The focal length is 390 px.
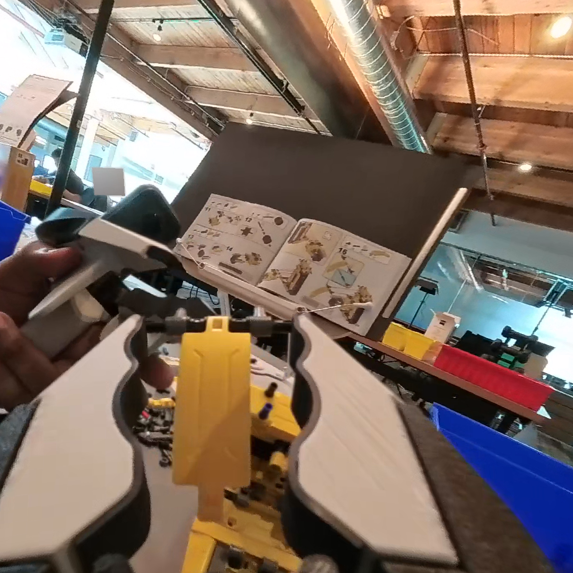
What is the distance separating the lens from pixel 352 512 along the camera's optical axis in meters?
0.07

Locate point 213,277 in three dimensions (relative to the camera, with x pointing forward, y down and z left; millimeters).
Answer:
(627, -9, 121)

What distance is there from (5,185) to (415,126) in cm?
446.2

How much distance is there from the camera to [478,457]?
18.80 inches

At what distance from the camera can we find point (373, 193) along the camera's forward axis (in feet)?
2.10

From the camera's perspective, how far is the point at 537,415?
1565mm

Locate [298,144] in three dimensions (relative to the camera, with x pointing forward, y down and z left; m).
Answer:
(0.731, -0.228, -0.009)

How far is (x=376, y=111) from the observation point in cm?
491.8

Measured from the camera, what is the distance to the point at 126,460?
6.9 centimetres

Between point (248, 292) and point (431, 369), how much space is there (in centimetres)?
133.0

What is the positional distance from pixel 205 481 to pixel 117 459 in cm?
4.8

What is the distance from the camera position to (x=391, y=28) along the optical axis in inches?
170.56

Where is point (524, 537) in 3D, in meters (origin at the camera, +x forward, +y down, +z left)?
(0.066, 0.042, -0.039)

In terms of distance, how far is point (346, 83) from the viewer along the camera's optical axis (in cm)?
452.8

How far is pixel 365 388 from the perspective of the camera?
0.326 feet
